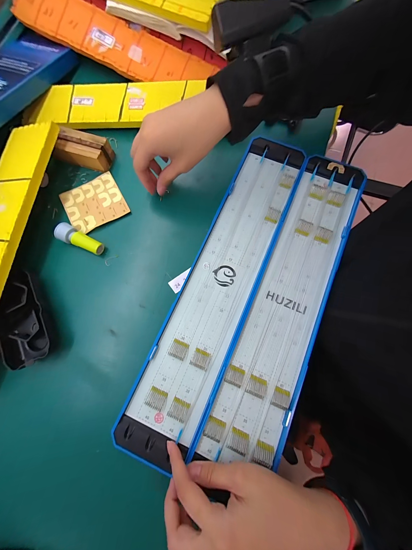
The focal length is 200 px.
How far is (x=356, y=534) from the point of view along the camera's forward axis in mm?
172

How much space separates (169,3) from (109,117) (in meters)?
0.175

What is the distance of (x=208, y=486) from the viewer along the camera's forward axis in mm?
193

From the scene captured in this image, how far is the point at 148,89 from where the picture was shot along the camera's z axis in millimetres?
320

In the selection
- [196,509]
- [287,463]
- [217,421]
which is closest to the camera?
[196,509]

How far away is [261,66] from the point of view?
191 millimetres

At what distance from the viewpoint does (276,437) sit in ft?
0.734

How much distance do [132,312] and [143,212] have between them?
0.469 ft

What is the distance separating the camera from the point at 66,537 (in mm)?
220

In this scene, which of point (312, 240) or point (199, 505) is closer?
point (199, 505)

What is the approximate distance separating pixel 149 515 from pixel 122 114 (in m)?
0.561

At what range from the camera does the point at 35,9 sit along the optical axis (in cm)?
33.1

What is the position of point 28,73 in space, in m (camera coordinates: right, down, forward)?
(-0.267, -0.303, 0.303)

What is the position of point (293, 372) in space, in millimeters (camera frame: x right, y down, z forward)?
(106, 118, 243)

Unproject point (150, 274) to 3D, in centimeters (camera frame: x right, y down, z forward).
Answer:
(-7.5, -0.1, 27.3)

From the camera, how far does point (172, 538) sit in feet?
0.567

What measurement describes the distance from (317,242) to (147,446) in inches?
12.73

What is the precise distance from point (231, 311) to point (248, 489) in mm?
164

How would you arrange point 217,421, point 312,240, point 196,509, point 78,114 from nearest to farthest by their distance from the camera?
point 196,509 < point 217,421 < point 312,240 < point 78,114

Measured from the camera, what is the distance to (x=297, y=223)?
0.283 m

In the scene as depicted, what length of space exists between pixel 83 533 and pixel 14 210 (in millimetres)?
380

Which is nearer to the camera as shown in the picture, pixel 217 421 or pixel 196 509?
pixel 196 509

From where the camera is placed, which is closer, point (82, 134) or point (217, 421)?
point (217, 421)
